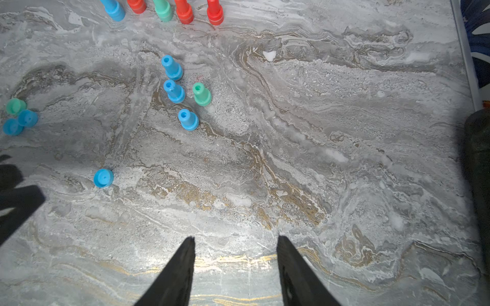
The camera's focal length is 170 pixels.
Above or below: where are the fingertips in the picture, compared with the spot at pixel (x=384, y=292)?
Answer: above
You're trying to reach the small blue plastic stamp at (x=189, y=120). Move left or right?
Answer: left
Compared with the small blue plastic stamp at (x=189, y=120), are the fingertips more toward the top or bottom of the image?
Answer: bottom
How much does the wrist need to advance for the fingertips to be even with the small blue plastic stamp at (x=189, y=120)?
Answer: roughly 168 millimetres
